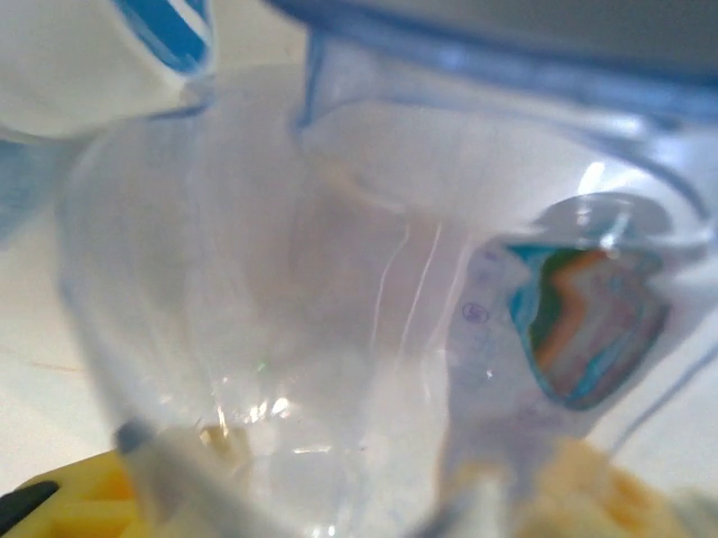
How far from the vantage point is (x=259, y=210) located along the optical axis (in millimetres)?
95

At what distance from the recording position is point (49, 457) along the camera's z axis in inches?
6.28

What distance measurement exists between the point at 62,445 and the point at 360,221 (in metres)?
0.14

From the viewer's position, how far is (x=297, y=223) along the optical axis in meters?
0.10

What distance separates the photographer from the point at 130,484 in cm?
7.0

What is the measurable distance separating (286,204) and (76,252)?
0.04m

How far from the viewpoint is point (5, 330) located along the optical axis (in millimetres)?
127

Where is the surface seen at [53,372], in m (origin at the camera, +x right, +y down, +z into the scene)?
(-0.094, 0.032, 0.135)

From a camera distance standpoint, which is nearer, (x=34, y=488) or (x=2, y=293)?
(x=34, y=488)

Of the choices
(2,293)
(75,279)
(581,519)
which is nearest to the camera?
(581,519)

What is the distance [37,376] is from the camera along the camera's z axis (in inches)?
5.37

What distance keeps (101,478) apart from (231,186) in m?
0.06

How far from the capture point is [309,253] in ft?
0.32

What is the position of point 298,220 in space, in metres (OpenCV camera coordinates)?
(-0.014, -0.011, 0.098)

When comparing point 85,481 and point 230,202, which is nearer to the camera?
point 85,481

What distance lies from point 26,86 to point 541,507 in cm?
12.1

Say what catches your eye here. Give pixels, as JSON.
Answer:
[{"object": "clear bottle", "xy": [337, 336]}]

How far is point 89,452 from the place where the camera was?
0.16 metres
